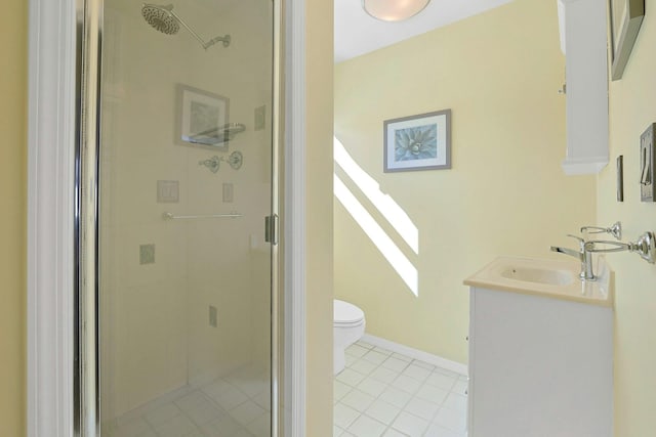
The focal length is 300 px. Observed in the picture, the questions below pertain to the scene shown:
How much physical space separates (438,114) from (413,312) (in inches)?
63.2

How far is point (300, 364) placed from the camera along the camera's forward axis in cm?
101

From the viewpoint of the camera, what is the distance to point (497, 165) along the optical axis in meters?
2.09

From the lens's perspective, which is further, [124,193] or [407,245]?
[407,245]

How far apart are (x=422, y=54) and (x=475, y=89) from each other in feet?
1.77

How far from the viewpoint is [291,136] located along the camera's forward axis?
100 centimetres

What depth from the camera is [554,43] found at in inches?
74.2

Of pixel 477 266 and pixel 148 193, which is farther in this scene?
pixel 477 266

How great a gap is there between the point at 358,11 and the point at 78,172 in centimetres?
218

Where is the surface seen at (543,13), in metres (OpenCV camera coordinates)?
(1.38, -1.31, 1.91)

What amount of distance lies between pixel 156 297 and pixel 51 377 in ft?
2.18

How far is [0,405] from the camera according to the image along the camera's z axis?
53 centimetres

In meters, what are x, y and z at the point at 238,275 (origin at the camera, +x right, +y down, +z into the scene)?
(-0.38, 0.25, 1.28)

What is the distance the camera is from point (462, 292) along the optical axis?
7.32 ft

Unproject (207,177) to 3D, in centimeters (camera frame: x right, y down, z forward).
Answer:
(-51, -17, 126)

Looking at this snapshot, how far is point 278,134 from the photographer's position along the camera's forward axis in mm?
1036

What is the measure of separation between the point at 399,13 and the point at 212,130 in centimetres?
137

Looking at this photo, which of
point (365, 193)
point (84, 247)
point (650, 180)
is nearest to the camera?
point (650, 180)

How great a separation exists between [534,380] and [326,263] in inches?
40.6

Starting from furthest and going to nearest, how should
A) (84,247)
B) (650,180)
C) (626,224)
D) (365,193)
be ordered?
(365,193)
(626,224)
(84,247)
(650,180)

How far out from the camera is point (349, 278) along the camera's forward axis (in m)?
2.91

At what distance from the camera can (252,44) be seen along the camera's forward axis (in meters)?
1.18
